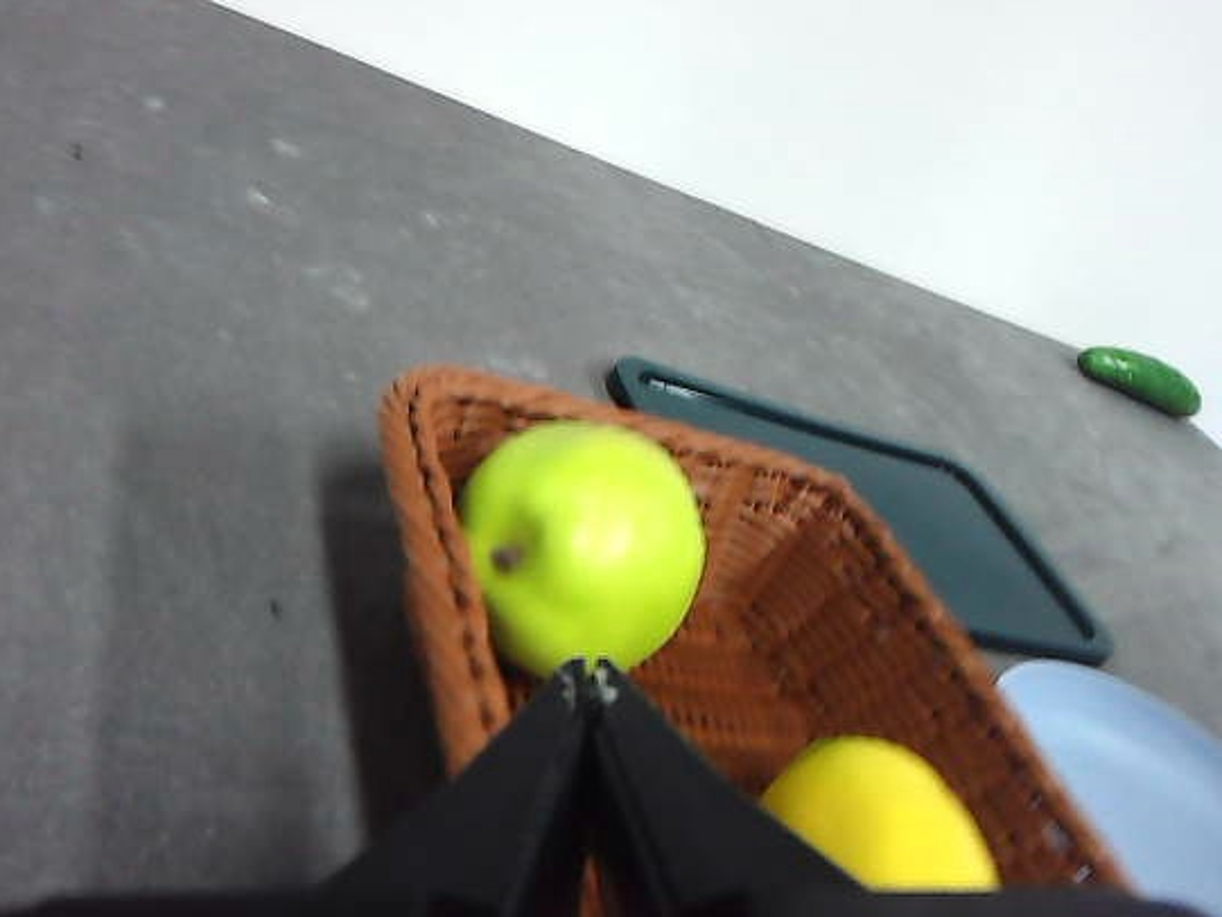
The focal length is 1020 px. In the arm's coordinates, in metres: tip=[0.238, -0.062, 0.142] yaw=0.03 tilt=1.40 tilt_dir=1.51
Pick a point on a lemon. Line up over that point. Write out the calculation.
Lemon: at (879, 818)
Spot straight below the gripper: below the picture
Gap right in the picture ≈ 0.112 m
Gap up in the picture ≈ 0.074 m
Picture right, in the arm's axes = (cos(yaw), sin(yaw)) = (cos(0.03), sin(0.03)) = (1.000, 0.030)
Picture up, in the arm's axes = (-sin(yaw), cos(yaw)) = (-0.030, 1.000)
Move = gap right · picture right + gap up · picture up = 0.112 · (1.000, 0.030) + 0.074 · (-0.030, 1.000) = (0.110, 0.077) m
Target = tip + move = (0.238, -0.062) + (0.110, 0.077) = (0.348, 0.015) m
Length of the move = √(0.110² + 0.077²) = 0.134 m
Lined up already (within 0.02 m)? 0.134 ≥ 0.02, so no
